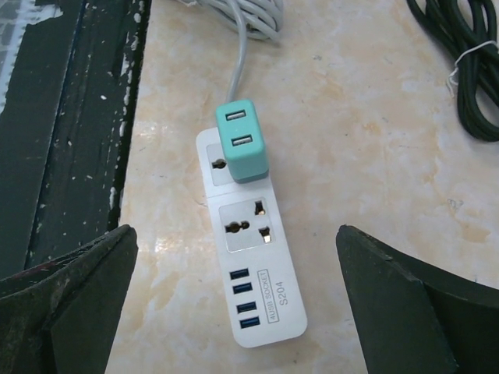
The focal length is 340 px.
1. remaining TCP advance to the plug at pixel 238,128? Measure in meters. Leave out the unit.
0.081
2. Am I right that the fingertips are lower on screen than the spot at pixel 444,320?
no
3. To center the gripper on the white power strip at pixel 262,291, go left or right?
right
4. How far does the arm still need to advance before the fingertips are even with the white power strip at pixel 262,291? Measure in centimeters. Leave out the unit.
1.0
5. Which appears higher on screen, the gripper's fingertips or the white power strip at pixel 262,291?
the gripper's fingertips
